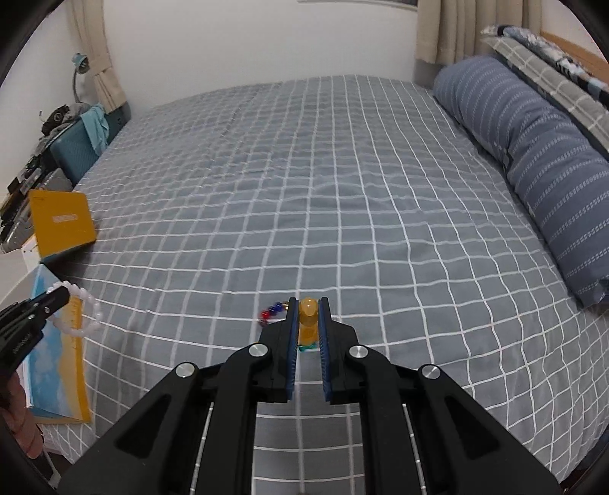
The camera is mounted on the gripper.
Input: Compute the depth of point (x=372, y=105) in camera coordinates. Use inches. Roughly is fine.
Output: Approx. 26 inches
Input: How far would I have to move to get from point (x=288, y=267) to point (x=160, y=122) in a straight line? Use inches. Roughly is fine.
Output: Approx. 37 inches
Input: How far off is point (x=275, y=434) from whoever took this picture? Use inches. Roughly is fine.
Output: Approx. 7 inches
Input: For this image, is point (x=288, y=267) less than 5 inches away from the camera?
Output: Nope
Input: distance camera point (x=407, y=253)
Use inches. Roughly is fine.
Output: Approx. 12 inches
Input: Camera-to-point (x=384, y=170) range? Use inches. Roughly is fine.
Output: Approx. 18 inches
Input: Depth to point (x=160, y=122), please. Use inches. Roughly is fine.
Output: Approx. 29 inches
